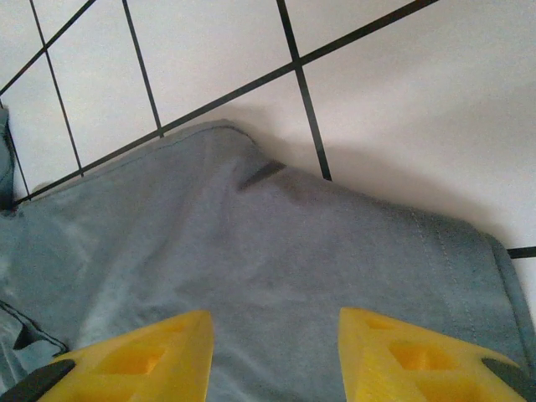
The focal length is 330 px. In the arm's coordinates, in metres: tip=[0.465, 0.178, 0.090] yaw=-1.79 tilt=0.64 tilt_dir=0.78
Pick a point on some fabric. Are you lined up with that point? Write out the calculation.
Fabric: pixel (194, 222)
Where the gripper would land if it went straight down: (356, 259)
Gap right in the picture ≈ -0.101 m
Gap up in the picture ≈ 0.010 m
Picture right, in the arm's axes = (cos(yaw), sin(yaw)) = (cos(-1.79), sin(-1.79)) = (-0.217, -0.976)
Picture up, in the arm's axes = (-sin(yaw), cos(yaw)) = (0.976, -0.217)
Move = gap right × picture right + gap up × picture up = -0.101 × (-0.217, -0.976) + 0.010 × (0.976, -0.217) = (0.032, 0.096) m
New position = tip + move = (0.465, 0.178) + (0.032, 0.096) = (0.497, 0.274) m
Distance to move = √(0.032² + 0.096²) = 0.101 m
Lined up (within 0.02 m)? 0.101 ≥ 0.02, so no
